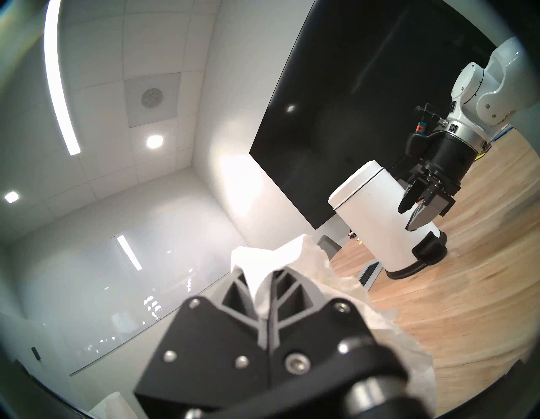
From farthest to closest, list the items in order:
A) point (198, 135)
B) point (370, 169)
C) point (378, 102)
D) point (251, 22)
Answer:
point (198, 135)
point (251, 22)
point (378, 102)
point (370, 169)

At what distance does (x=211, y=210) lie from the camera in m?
3.11

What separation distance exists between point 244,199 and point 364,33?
2.06 metres

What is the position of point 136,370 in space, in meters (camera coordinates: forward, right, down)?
(1.785, -1.413, 1.728)

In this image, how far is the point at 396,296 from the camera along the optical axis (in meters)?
0.41

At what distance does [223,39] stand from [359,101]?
5.108 ft

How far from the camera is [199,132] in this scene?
8.990 ft

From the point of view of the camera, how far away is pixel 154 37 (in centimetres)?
149.2

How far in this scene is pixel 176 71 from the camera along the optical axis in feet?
6.34

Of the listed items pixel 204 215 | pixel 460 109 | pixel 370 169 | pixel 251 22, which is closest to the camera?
pixel 460 109

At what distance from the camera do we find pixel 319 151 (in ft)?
4.58

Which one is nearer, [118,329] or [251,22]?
[251,22]

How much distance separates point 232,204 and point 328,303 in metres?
2.86

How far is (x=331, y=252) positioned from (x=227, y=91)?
1.83 metres

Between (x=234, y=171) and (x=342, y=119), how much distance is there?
1569 mm

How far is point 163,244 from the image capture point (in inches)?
102.43

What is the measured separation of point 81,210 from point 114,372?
6.741 ft

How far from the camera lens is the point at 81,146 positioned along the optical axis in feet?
5.96

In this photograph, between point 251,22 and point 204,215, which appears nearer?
point 251,22

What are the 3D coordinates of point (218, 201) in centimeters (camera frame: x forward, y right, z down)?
(314.8, -77.0, -10.7)

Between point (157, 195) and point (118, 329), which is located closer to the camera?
point (118, 329)

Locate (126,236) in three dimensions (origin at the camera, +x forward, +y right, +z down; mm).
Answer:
(2475, -1841, 372)

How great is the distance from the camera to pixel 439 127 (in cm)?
29.5
